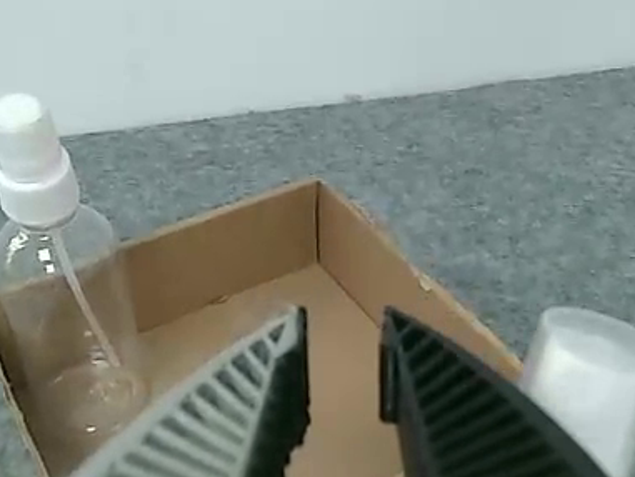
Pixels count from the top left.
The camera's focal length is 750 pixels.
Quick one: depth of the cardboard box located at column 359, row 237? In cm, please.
42.6cm
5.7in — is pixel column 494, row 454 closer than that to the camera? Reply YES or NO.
YES
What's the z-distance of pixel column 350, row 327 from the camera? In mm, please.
437mm
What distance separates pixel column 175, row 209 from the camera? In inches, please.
20.2in
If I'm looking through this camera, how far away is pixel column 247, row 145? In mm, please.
559mm
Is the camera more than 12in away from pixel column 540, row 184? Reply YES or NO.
YES
